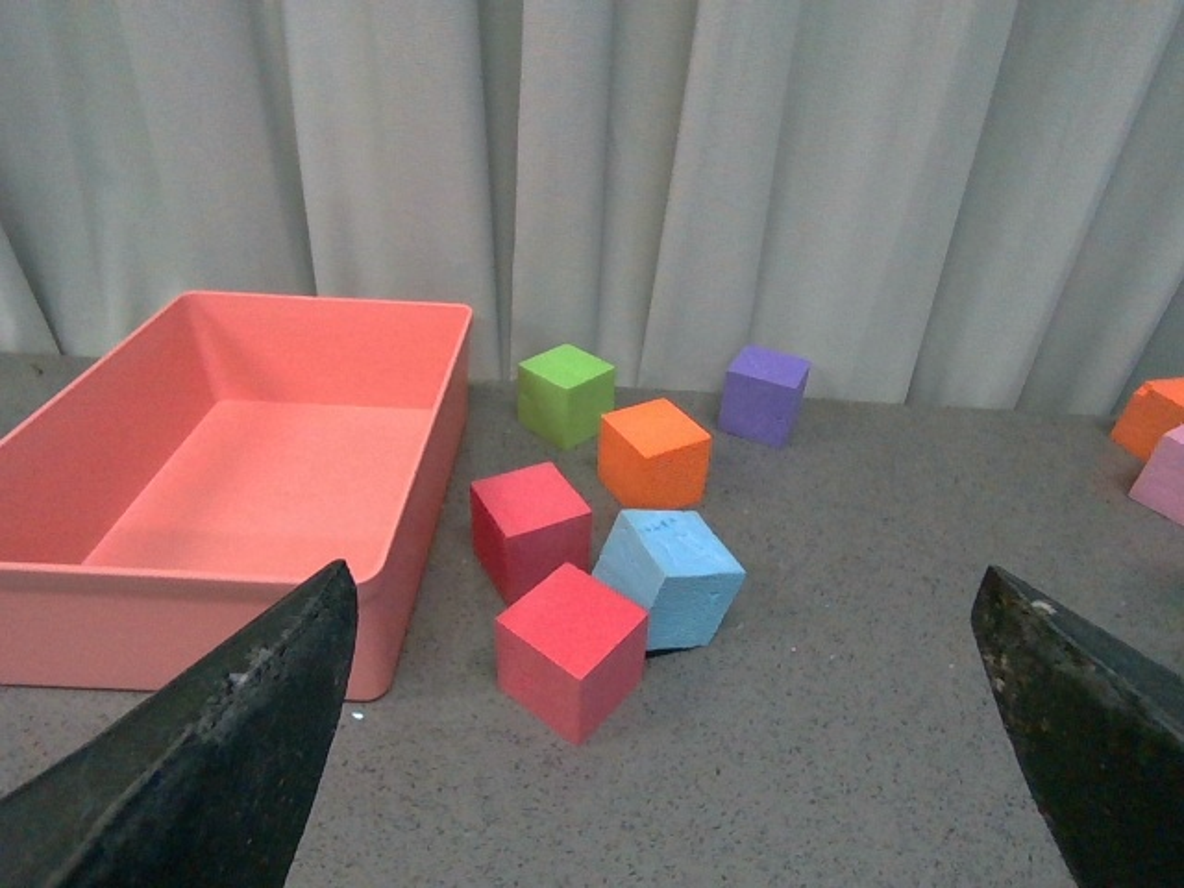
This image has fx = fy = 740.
Q: What's the distance from my viewpoint to the pink cube at column 568, row 639 in mm?
A: 378 mm
Q: Looking at the picture, what's the actual width of the pink cube at column 568, row 639 in mm?
A: 80 mm
Q: How long would a straight line from the pink cube at column 568, row 639 to the blue block at column 663, row 559 be in mm?
A: 73 mm
Q: Estimate the camera's range to the blue block at column 663, row 559. Answer in mm.
A: 416 mm
